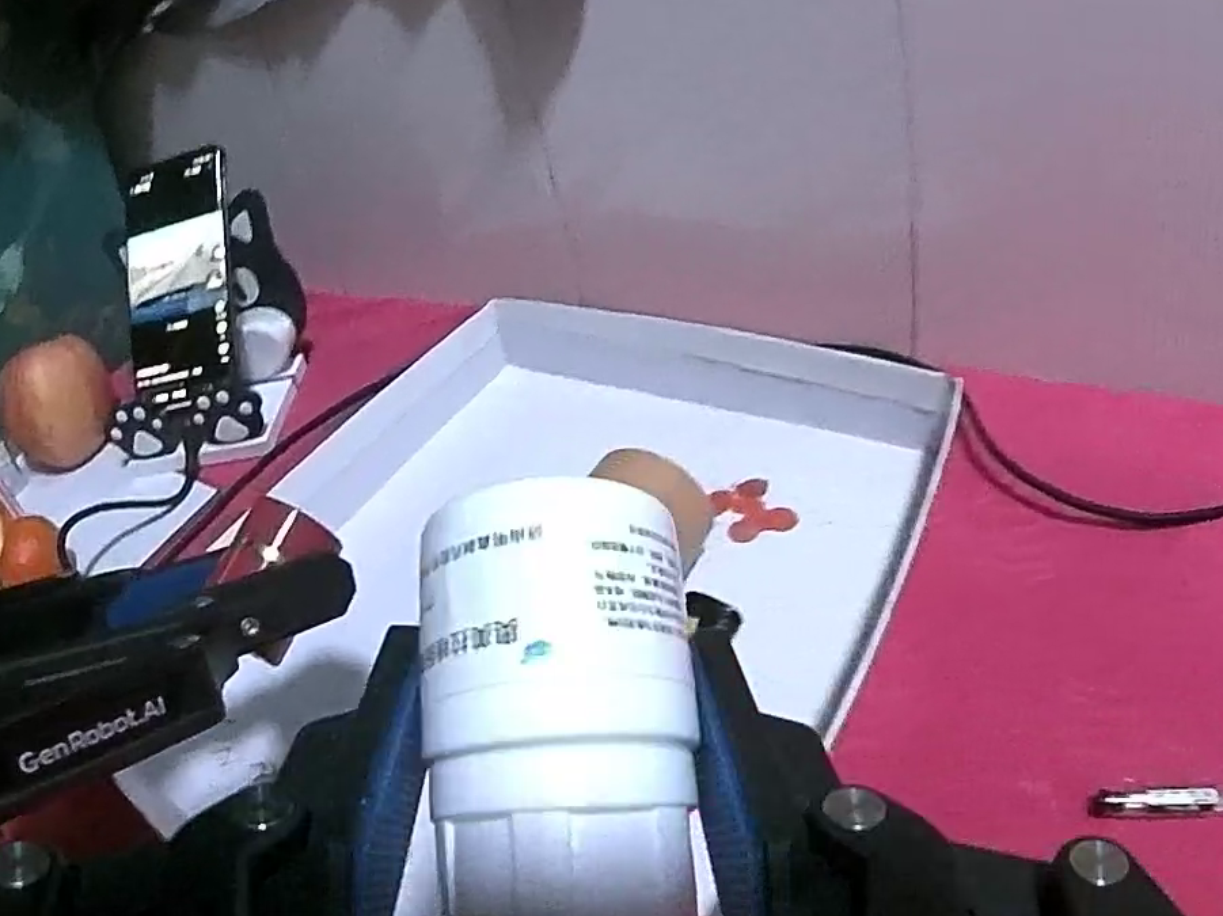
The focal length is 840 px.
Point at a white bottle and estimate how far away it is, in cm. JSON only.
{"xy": [561, 723], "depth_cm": 8.8}
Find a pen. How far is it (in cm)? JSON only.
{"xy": [1201, 804], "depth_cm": 18.0}
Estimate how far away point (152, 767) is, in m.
0.29
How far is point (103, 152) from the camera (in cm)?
56.1
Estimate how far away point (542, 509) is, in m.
0.10
